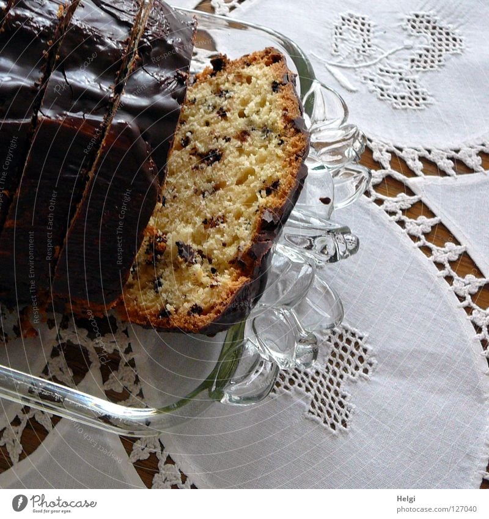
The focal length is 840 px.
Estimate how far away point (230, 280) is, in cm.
28.8
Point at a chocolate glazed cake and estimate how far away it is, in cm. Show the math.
Position in the image: (220, 197)
Opposite edges: (174, 329), (272, 48)
Size in the image = √((272 − 174)² + (329 − 48)²) = 298 px
Actual size ≈ 10.5 cm
Depth = focal length × actual size / size in the image = 840 × 10.5 / 298 = 29.6 cm
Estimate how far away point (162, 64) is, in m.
0.281
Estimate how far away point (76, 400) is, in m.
0.293
